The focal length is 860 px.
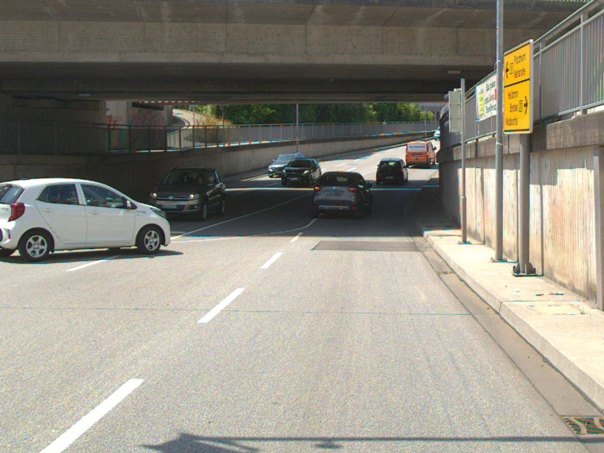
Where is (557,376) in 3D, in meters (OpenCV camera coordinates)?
(2.12, 1.19, 7.04)

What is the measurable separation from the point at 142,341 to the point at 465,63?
21515 millimetres

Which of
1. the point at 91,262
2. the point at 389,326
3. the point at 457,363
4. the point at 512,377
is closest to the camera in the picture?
the point at 512,377

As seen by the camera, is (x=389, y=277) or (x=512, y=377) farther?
(x=389, y=277)

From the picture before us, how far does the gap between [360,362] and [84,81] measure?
104 ft

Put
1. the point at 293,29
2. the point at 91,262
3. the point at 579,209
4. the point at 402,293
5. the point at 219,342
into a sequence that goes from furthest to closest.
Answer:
the point at 293,29
the point at 91,262
the point at 402,293
the point at 579,209
the point at 219,342

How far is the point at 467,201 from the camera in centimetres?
2149

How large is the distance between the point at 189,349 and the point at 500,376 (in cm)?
292

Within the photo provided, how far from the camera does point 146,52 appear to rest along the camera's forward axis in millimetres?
27055

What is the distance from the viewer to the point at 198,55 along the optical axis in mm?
27187

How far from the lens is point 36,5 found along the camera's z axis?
2444cm

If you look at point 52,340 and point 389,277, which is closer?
point 52,340

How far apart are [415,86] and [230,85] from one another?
8.28 m

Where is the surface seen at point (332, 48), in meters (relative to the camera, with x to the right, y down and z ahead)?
(0.99, -5.46, 27.58)

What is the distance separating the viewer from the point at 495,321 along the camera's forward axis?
9.79 meters

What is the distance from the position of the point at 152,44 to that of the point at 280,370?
69.4ft

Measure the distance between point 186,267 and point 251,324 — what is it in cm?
625

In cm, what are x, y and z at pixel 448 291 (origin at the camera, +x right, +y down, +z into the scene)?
(218, 92, 1273)

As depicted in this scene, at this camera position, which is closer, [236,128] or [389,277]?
[389,277]

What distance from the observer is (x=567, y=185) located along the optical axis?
11379 mm

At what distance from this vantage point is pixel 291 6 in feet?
81.7

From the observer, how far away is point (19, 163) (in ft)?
105

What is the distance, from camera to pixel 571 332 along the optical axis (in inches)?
320
